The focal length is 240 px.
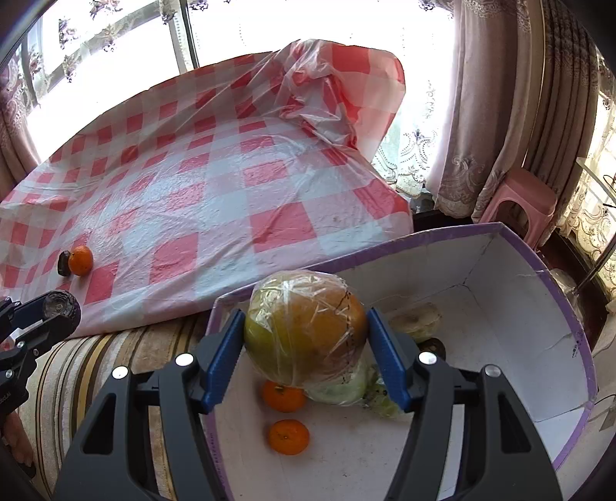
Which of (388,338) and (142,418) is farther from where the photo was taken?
(388,338)

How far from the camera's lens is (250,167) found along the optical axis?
30.9cm

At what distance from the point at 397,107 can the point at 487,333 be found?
35.5 centimetres

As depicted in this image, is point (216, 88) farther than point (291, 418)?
Yes

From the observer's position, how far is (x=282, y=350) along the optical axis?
9.3 cm

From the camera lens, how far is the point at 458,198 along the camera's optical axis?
3.027ft

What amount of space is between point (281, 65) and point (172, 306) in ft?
1.672

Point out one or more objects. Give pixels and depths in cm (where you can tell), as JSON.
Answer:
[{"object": "plastic-wrapped yellow-orange fruit", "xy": [304, 328], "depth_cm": 9.4}, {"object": "purple-rimmed box", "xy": [569, 320]}]

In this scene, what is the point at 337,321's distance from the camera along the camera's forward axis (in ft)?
0.322

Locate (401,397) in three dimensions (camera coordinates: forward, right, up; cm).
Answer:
(6.4, 3.2, -4.8)

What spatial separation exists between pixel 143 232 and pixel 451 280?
1.293 ft

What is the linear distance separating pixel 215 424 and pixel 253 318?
0.088 meters

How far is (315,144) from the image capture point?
33.6 cm

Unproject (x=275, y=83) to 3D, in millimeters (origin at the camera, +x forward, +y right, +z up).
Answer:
(425, -71, 377)

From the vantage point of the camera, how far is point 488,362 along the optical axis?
0.202 meters

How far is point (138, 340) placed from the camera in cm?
16.0

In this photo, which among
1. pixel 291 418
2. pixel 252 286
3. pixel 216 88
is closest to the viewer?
pixel 252 286

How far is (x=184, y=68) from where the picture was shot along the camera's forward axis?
1.667 feet
